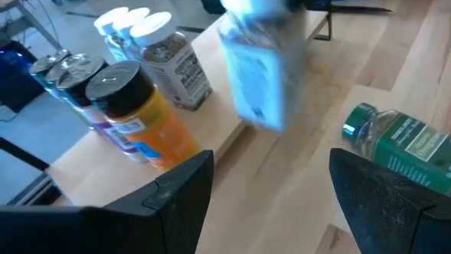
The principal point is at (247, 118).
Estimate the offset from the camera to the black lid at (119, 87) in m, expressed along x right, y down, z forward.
(-0.089, -0.021, 0.172)
